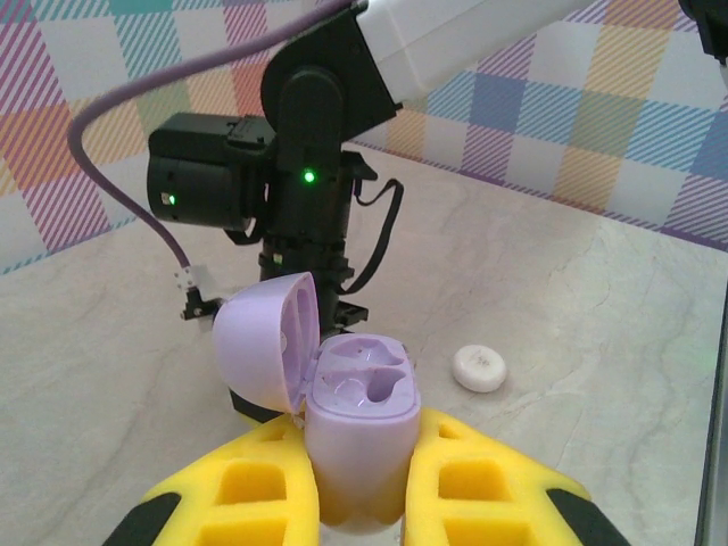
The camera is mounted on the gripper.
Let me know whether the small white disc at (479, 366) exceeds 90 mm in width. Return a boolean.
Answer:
False
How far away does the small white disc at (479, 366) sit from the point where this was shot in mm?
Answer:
401 mm
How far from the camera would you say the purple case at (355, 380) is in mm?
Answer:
79 mm
